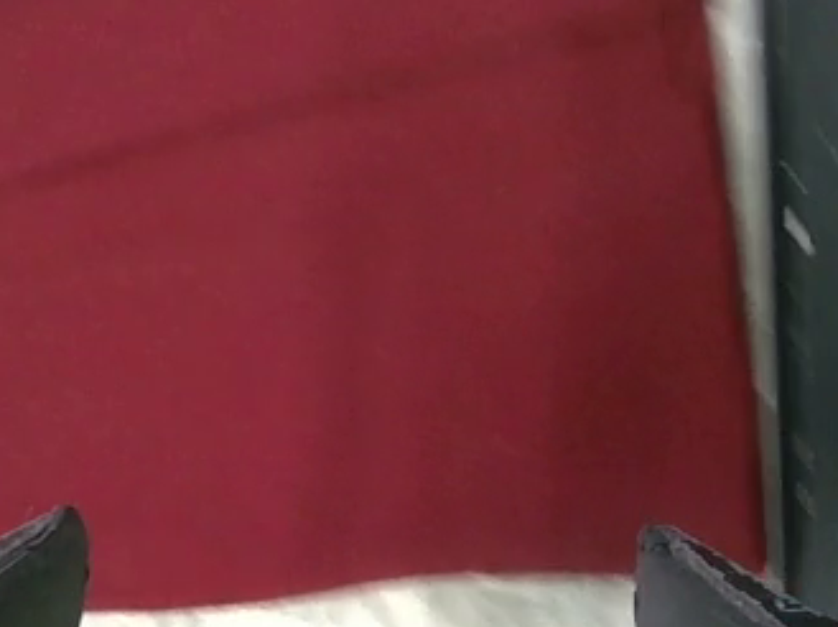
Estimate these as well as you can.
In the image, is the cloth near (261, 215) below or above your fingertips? above
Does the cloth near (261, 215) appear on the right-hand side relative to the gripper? no
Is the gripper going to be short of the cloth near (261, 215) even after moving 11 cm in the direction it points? yes
